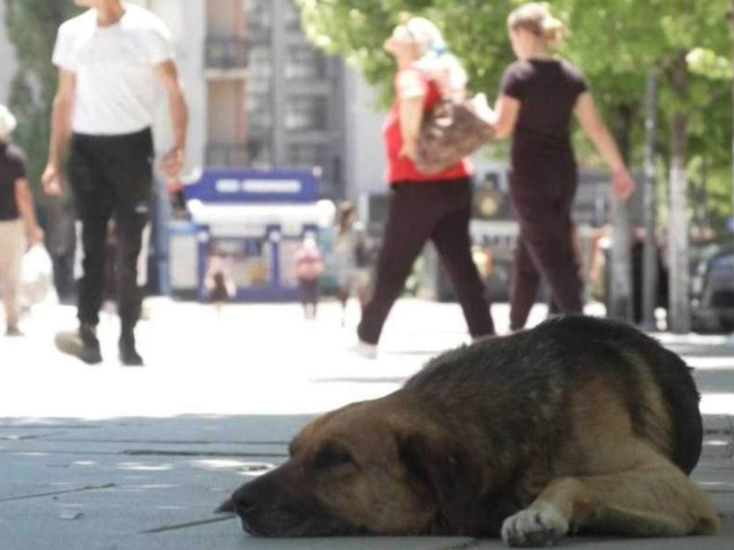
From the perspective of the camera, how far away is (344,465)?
6286 mm

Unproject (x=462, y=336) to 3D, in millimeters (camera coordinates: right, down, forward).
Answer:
(1009, 648, 29921)

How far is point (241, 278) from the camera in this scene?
7569 centimetres

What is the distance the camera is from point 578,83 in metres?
15.9

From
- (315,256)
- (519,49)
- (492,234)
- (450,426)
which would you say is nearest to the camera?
(450,426)

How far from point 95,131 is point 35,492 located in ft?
26.9

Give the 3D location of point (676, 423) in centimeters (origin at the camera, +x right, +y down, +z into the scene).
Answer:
(77, 37, 700)

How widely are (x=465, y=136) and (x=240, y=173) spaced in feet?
205

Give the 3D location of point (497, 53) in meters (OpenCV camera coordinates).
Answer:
(1.74, -2.95, 37.71)

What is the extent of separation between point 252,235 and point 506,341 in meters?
69.8

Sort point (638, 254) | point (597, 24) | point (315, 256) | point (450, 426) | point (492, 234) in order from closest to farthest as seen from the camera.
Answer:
1. point (450, 426)
2. point (597, 24)
3. point (638, 254)
4. point (315, 256)
5. point (492, 234)

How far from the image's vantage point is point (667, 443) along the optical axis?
6894mm

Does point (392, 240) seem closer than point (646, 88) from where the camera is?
Yes

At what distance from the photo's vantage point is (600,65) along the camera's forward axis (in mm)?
31335

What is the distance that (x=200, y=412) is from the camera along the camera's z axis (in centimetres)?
1249

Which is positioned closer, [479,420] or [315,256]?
[479,420]

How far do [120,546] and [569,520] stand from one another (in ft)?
3.42

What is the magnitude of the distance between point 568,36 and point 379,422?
24.0 meters

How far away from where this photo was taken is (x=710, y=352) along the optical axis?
21.1 m

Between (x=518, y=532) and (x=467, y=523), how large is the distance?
150 millimetres

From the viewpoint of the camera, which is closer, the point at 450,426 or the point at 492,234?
the point at 450,426

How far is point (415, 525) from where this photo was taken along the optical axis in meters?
6.31

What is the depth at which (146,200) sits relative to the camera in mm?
16392
